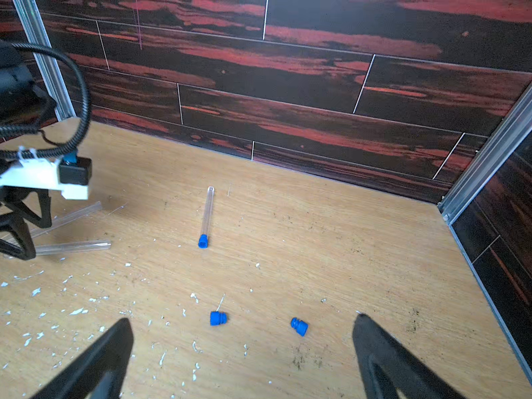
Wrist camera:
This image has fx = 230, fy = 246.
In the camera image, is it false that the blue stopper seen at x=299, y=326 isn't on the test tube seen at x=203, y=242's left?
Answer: No
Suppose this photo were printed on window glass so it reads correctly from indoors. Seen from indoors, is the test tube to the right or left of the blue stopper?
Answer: Left
